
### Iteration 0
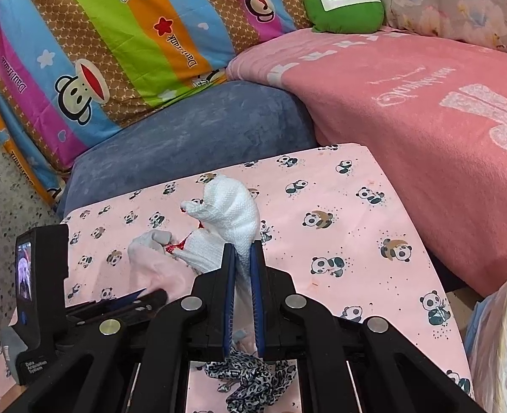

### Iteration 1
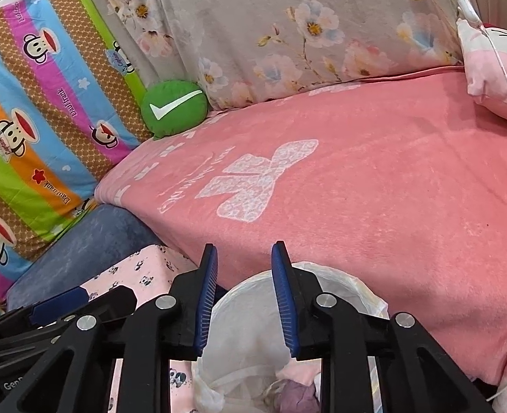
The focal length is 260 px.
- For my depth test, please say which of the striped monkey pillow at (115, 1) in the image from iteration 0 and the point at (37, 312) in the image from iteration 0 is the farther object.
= striped monkey pillow at (115, 1) in the image from iteration 0

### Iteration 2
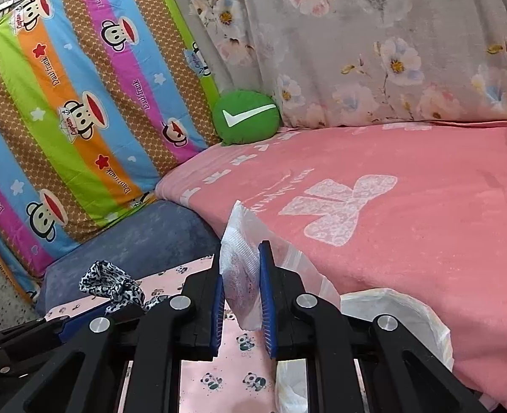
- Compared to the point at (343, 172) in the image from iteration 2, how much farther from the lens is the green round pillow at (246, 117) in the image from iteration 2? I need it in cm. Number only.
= 56.9

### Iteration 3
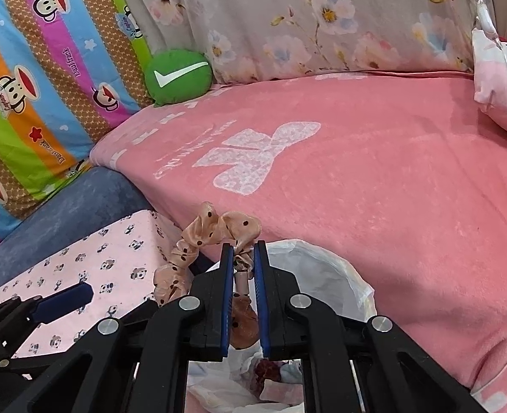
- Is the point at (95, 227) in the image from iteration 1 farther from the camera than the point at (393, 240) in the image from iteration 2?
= yes
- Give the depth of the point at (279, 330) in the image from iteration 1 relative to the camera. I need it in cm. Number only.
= 41.9

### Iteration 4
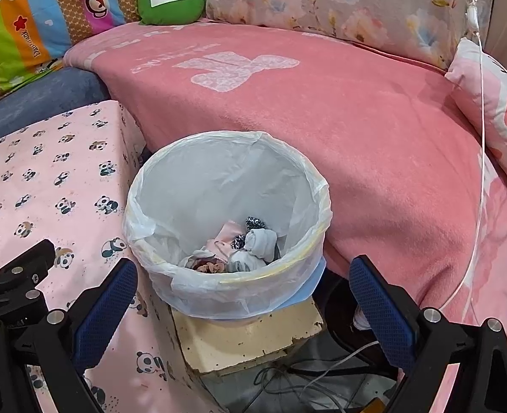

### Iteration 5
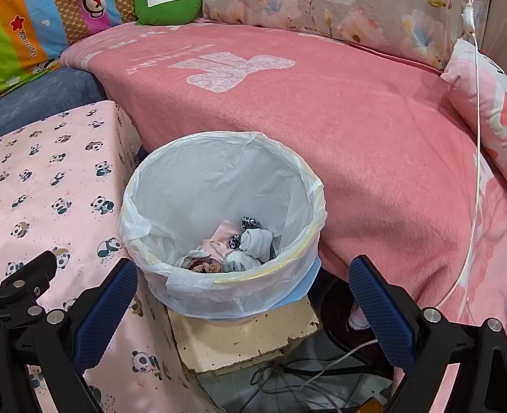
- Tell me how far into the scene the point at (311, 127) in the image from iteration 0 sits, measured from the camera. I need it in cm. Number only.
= 70.0
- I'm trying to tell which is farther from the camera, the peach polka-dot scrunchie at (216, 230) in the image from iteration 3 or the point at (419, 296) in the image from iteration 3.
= point at (419, 296) in the image from iteration 3
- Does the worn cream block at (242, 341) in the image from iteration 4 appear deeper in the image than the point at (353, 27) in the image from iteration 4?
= no
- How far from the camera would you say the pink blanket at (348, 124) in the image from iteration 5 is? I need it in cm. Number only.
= 37.7
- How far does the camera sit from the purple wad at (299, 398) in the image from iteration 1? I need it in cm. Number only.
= 33.1
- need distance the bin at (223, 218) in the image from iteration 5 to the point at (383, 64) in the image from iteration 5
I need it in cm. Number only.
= 61.7
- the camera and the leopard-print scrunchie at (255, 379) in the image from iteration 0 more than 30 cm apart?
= no
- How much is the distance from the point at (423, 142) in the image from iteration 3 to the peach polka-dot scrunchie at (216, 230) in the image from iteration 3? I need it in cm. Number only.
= 42.2
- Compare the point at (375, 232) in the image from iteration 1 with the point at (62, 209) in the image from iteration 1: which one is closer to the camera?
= point at (375, 232) in the image from iteration 1
